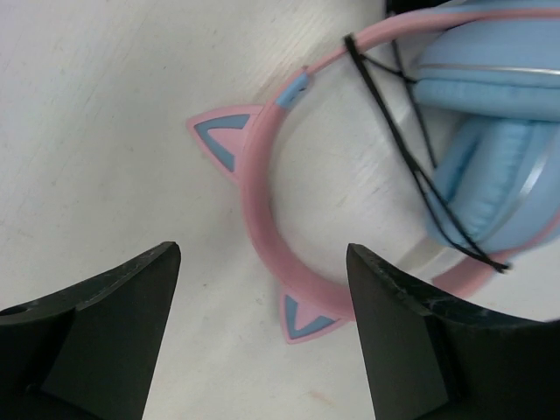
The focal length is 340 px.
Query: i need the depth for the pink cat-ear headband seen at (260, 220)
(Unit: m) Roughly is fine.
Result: Around 0.23 m.
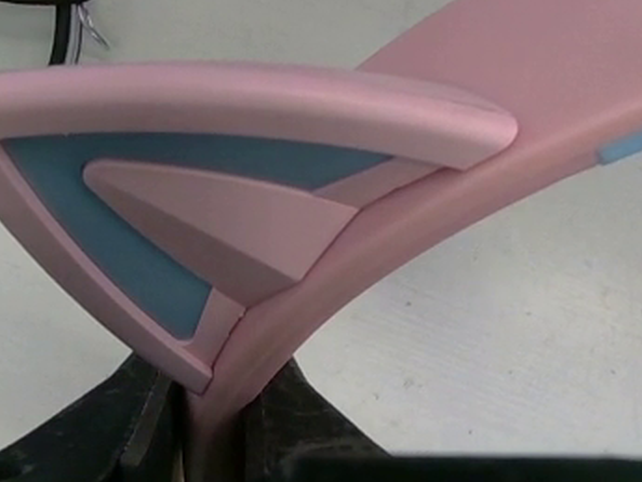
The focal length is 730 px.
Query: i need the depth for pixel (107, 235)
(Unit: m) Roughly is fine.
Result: Around 0.09 m.
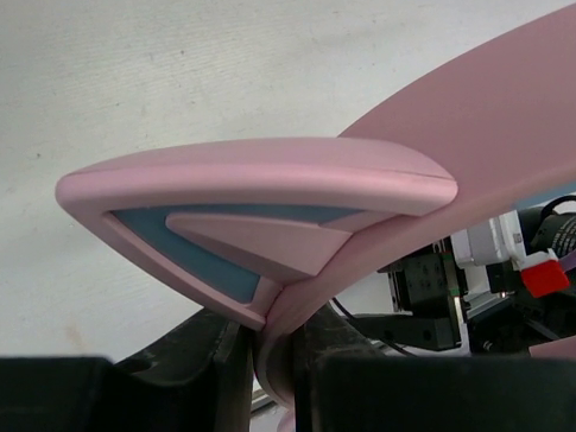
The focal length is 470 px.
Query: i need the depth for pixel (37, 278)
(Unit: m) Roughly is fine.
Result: Around 0.35 m.
